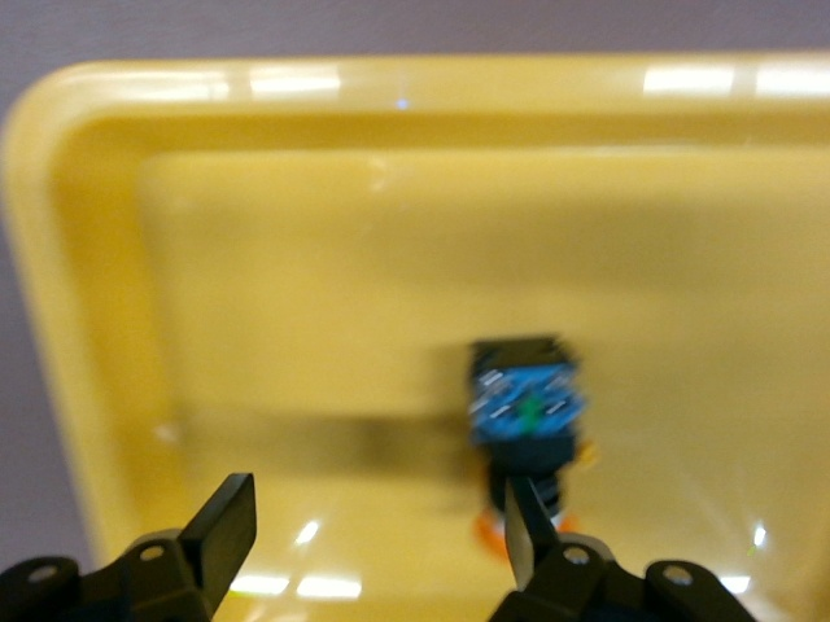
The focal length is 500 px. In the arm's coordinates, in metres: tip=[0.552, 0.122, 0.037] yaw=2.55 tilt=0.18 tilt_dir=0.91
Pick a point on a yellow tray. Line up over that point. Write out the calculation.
Yellow tray: pixel (258, 258)
Spot straight below the gripper: (391, 434)
Gap right in the image ≈ -0.046 m
Gap up in the image ≈ 0.072 m
Image right, in the arm's axes = (cos(yaw), sin(yaw)) = (cos(2.55), sin(2.55)) = (-0.830, 0.558)
Image up, in the arm's axes = (-sin(yaw), cos(yaw)) = (-0.558, -0.830)
Move = gap right × image right + gap up × image up = -0.046 × (-0.830, 0.558) + 0.072 × (-0.558, -0.830) = (-0.002, -0.085) m
Target = tip + move = (0.552, 0.122) + (-0.002, -0.085) = (0.550, 0.037) m
Length of the move = √((-0.002)² + (-0.085)²) = 0.085 m
Lined up to begin with (within 0.02 m)? 0.085 ≥ 0.02, so no
